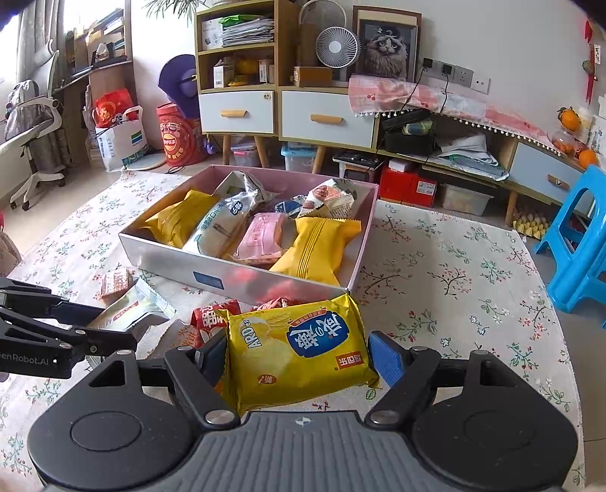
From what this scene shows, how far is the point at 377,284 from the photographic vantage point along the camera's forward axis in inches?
10.72

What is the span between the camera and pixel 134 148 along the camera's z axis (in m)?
1.37

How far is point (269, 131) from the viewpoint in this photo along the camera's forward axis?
1042mm

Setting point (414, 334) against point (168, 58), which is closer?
point (414, 334)

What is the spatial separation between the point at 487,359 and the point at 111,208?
525 mm

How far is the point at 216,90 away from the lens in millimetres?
972

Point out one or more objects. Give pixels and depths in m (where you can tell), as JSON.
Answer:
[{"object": "blue stool", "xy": [580, 242]}, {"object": "floral tablecloth", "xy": [455, 273], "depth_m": 0.288}, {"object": "yellow chip bag", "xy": [299, 348], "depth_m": 0.124}]

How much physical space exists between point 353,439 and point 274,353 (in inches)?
3.00

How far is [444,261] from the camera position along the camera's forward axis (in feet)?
0.99

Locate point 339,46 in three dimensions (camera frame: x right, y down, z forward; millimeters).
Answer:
(133, -848, 830)

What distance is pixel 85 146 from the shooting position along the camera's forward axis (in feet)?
4.64

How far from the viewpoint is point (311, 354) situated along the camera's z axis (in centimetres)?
12.4

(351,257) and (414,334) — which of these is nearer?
(414,334)

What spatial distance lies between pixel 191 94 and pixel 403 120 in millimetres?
936

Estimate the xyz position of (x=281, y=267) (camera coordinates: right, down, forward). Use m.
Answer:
(-0.019, -0.001, 0.233)

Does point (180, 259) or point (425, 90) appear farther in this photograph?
point (425, 90)

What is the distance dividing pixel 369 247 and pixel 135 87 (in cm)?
191.8

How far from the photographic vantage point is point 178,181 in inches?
17.81
